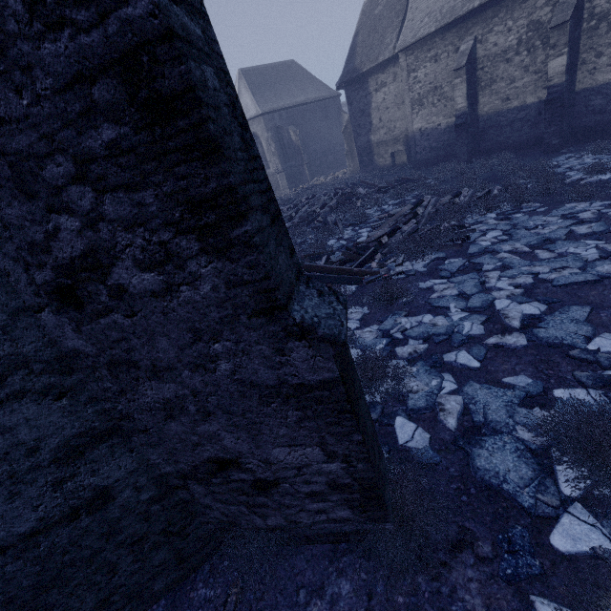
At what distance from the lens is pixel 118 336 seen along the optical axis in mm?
1894

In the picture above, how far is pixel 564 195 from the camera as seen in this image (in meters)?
8.51

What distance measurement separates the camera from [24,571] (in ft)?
7.14

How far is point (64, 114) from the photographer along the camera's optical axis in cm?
136

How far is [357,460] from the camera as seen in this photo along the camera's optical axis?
2248mm

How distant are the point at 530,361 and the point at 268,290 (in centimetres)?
401

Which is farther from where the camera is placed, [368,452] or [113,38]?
[368,452]

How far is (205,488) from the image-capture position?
2.58 m

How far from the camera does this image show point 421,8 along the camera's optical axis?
1738 centimetres

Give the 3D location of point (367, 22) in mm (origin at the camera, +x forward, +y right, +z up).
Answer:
(22172, 4469, 20544)

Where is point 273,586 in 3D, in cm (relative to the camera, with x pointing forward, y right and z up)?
(267, -28, -246)

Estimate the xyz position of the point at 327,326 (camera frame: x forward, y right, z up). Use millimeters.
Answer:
(1816, 133, -128)

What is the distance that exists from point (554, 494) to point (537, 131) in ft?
61.0

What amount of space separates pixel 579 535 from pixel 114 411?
143 inches

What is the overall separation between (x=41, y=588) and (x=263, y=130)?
33954 mm

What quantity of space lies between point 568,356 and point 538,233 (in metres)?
4.49

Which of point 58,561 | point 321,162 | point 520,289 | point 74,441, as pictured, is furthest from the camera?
point 321,162

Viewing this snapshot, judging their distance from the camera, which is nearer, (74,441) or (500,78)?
(74,441)

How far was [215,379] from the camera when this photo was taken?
1.99 metres

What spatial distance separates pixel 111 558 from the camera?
8.16ft

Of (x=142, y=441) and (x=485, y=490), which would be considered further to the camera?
(x=485, y=490)

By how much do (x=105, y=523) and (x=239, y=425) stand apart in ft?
4.64

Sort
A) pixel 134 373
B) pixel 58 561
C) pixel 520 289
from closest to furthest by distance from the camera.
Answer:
pixel 134 373 < pixel 58 561 < pixel 520 289
